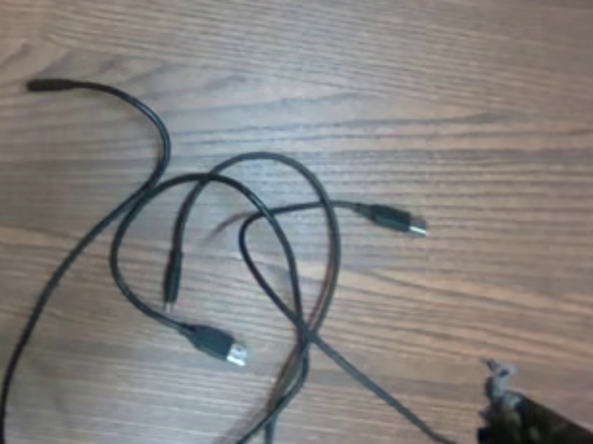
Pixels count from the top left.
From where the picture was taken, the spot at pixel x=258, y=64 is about 16.9 in away.
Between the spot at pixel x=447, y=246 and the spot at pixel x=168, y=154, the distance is 8.1 in.
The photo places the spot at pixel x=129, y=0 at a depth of 16.0 in.
